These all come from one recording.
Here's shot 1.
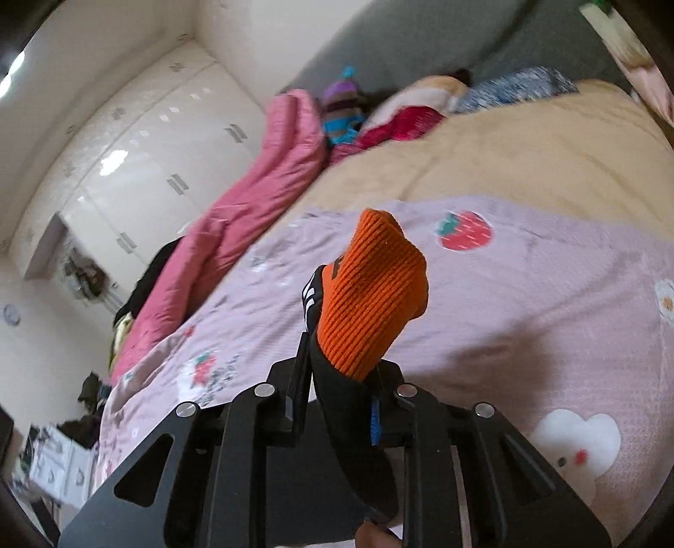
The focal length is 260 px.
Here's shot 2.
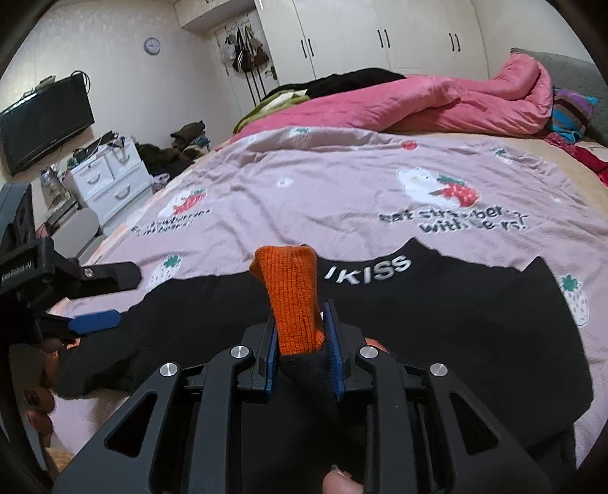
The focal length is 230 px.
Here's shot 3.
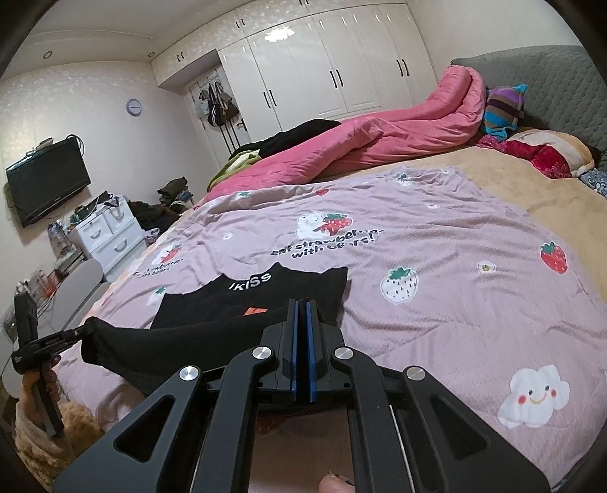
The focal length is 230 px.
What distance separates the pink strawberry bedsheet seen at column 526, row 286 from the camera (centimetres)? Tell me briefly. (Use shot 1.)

Approximately 16.5 cm.

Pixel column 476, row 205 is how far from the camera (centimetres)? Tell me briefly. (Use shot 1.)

Depth: 26.5 cm.

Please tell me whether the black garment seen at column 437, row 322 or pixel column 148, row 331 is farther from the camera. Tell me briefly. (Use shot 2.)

Farther: pixel column 148, row 331

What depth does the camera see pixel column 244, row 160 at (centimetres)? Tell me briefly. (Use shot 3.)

It's 126.5 cm away.

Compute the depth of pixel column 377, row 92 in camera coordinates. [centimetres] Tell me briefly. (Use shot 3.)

That's 207.1 cm.

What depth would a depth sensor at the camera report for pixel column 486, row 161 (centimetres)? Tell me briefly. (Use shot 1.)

It's about 33.7 cm away.

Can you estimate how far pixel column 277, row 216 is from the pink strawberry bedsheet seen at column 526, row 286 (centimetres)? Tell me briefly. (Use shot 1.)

I'd say 89.0 cm.

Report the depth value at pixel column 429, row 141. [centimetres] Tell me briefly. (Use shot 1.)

Roughly 55.3 cm.

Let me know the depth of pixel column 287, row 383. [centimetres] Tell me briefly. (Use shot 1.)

Looks like 8.3 cm.

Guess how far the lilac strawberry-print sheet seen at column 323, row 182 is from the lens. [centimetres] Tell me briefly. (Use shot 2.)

Around 43.4 cm.

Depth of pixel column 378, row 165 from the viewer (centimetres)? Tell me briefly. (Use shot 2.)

Somewhere near 45.0 cm.

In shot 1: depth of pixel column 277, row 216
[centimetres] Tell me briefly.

That's 94.0 cm.

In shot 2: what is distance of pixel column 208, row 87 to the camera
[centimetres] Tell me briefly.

That's 230.6 cm.

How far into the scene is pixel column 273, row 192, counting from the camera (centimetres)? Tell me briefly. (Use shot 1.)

That's 97.2 cm.

